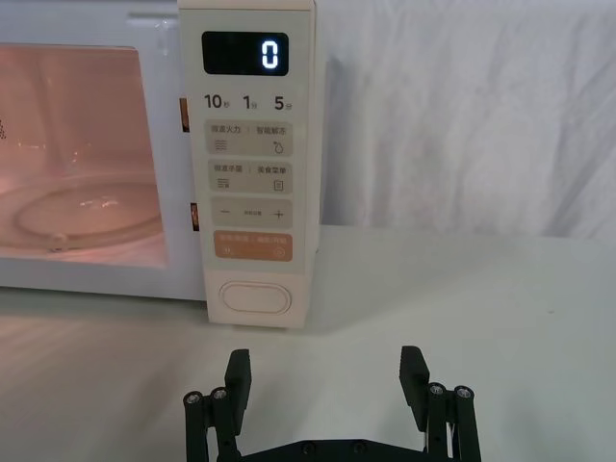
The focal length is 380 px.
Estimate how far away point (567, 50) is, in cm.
50.8
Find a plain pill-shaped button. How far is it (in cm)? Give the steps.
Pixel: (255, 297)
Edges: (219, 295), (291, 300)
Span in the image = √((291 - 219)² + (300 - 295)²) = 72 px
Real span ≈ 5.8 cm
Depth = focal length × real span / span in the image = 380 × 5.8 / 72 = 30.6 cm
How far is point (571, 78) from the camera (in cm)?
52.0
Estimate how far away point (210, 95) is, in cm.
24.0
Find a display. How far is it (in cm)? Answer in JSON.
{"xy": [245, 54], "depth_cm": 22.8}
